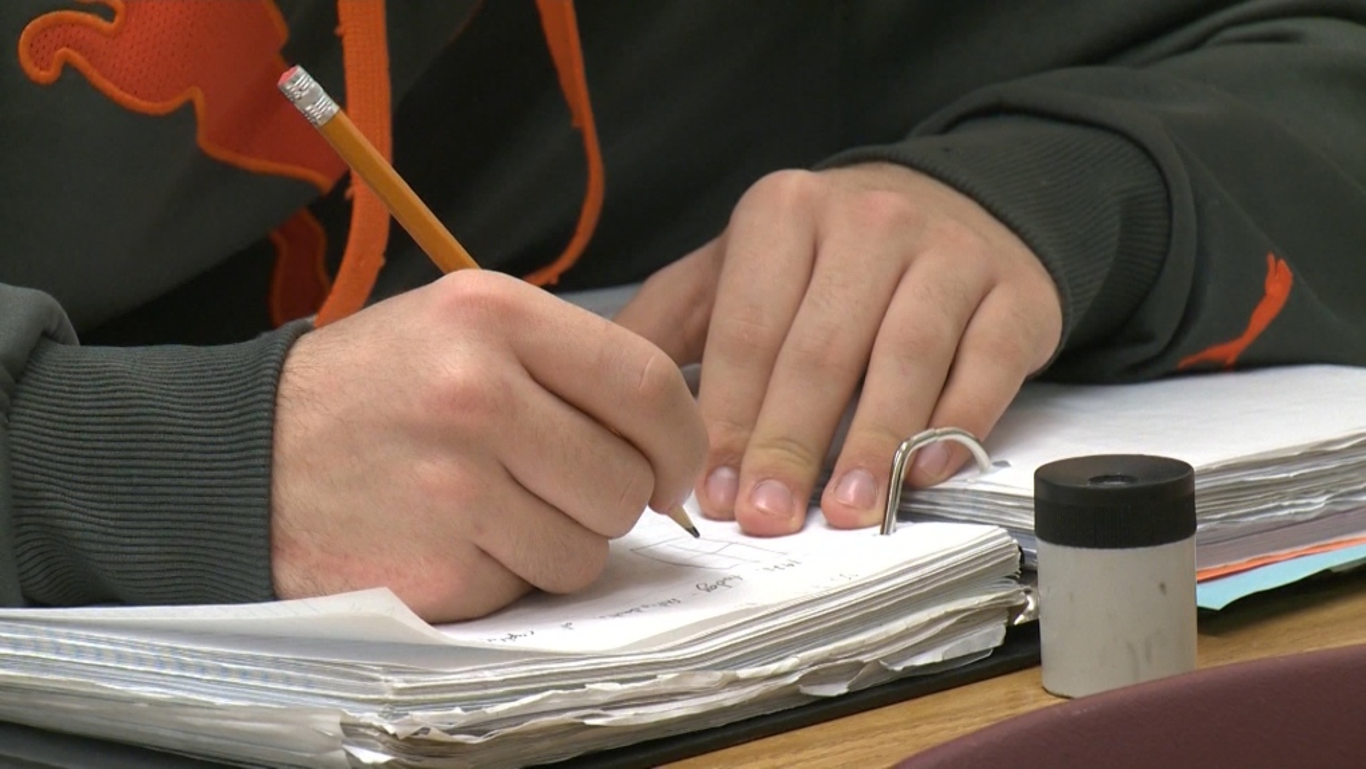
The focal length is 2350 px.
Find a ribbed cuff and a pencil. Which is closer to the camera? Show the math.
Ribbed cuff: at (1055, 204), depth ≈ 65.2 cm
Pencil: at (390, 189), depth ≈ 52.1 cm
Comparison: 52.1 < 65.2
Answer: pencil
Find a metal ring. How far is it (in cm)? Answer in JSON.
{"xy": [911, 450], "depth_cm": 56.5}
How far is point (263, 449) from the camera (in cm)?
50.9
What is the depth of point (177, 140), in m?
0.67
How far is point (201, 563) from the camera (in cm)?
51.4
